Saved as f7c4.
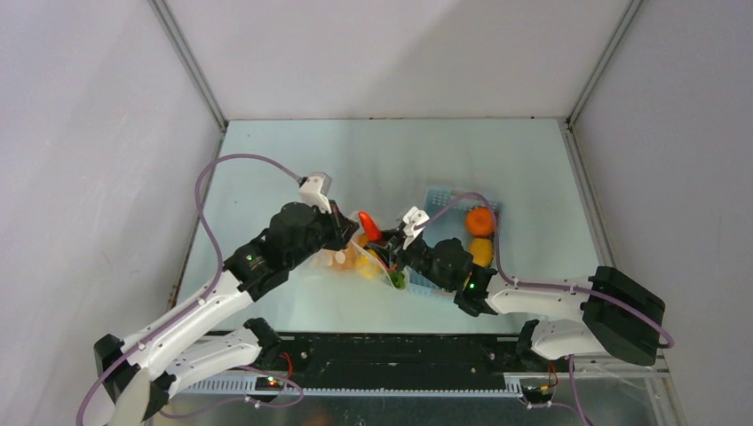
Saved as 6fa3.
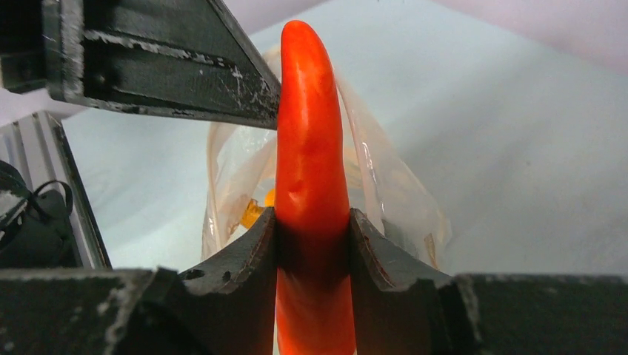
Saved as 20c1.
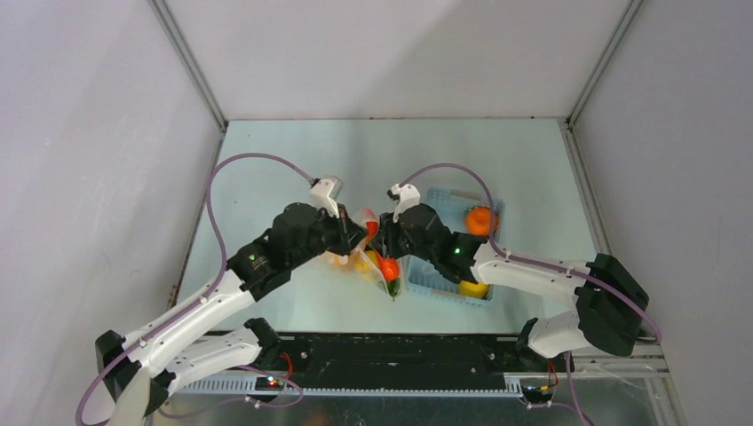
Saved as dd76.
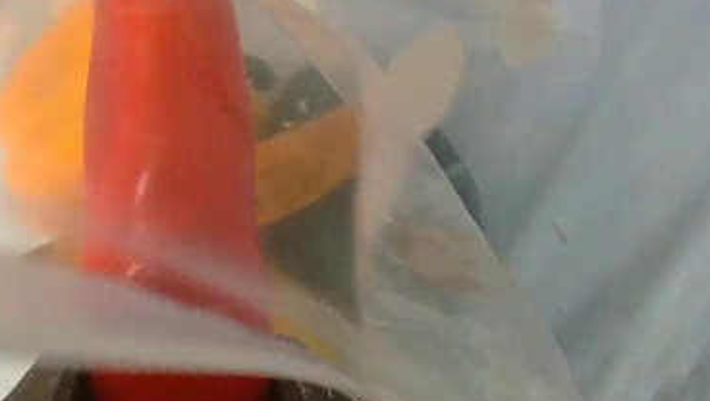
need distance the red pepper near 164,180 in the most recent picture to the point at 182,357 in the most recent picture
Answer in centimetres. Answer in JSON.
{"estimate_cm": 2.5}
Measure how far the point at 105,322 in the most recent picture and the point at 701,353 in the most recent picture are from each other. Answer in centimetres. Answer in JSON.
{"estimate_cm": 20.0}
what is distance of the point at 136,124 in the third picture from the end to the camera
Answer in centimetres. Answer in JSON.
{"estimate_cm": 49.6}
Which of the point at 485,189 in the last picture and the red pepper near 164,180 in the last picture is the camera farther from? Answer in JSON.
{"estimate": "point at 485,189 in the last picture"}
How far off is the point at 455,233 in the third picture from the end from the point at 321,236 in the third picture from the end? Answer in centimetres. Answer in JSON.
{"estimate_cm": 27.4}
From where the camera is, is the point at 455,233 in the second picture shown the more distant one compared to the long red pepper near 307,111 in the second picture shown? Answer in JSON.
{"estimate": true}
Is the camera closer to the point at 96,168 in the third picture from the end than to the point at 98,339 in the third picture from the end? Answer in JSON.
{"estimate": false}
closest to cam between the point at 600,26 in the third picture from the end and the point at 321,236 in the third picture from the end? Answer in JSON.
{"estimate": "point at 321,236 in the third picture from the end"}
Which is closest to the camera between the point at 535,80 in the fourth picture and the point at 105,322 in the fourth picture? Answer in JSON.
{"estimate": "point at 105,322 in the fourth picture"}
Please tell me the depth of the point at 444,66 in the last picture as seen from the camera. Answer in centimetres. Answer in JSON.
{"estimate_cm": 29.1}
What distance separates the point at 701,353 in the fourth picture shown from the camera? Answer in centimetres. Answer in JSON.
{"estimate_cm": 26.0}
